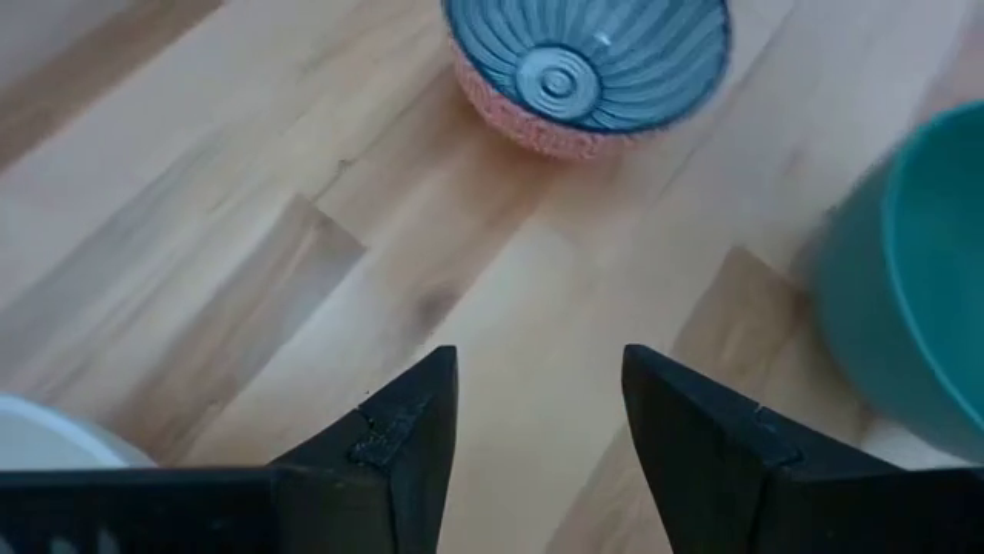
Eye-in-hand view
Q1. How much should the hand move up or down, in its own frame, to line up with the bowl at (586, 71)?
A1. up by 0.070 m

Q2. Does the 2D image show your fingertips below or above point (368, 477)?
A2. above

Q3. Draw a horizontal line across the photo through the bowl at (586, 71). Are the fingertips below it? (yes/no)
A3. yes

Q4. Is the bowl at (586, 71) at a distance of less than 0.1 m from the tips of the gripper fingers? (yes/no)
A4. no

